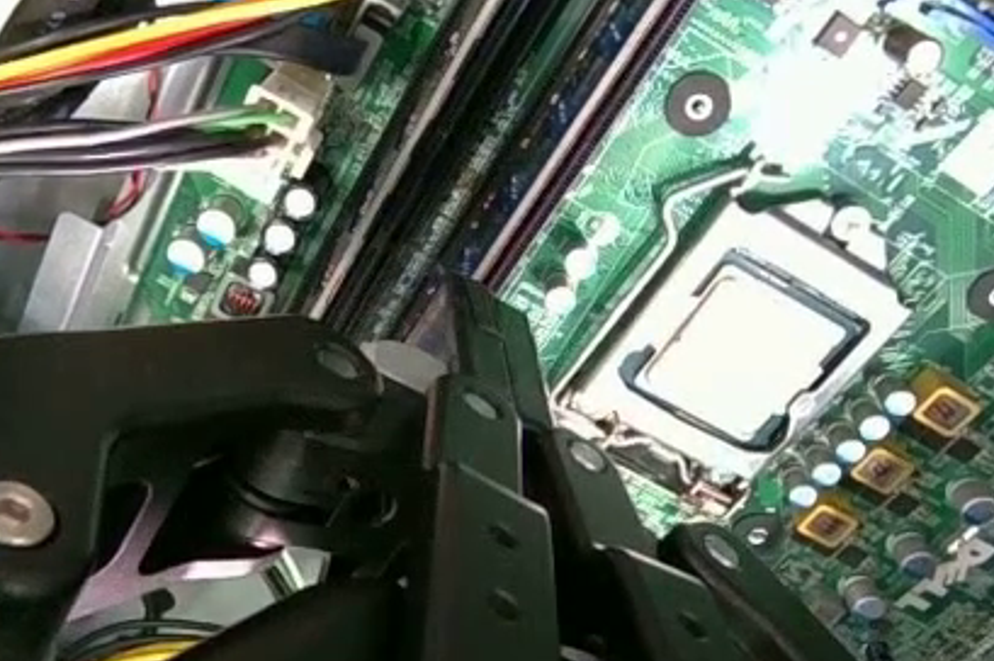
How far is the processor socket at pixel (x=759, y=319) to the motherboard at pixel (x=793, y=113) (m)? Return JSON. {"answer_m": 0.041}
Is the breadth of the processor socket smaller than 0.095 metres? Return JSON. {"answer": true}
What's the depth to the processor socket (m)? Return JSON. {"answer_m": 0.195}
